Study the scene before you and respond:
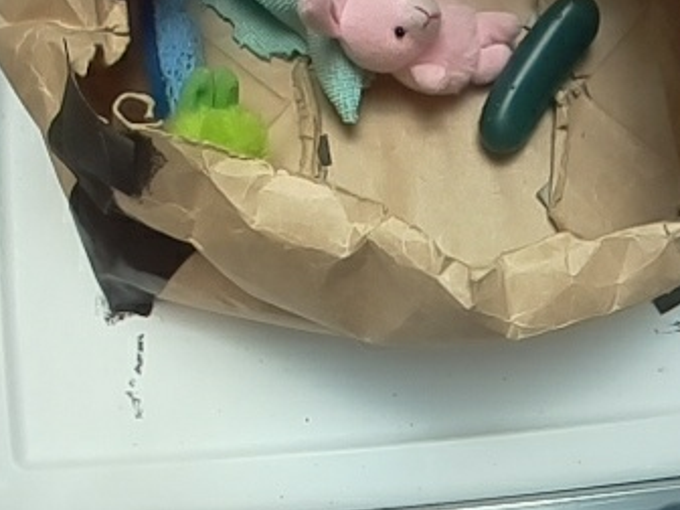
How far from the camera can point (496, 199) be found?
11.81 inches

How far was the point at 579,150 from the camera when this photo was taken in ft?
0.994

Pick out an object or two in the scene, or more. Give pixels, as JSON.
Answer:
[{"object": "dark green cucumber", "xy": [539, 75]}, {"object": "brown paper basket", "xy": [349, 268]}]

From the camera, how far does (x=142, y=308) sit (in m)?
0.307

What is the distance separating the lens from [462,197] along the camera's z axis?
301 millimetres

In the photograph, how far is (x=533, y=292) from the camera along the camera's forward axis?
0.198 m

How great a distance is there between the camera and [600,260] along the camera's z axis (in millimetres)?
199
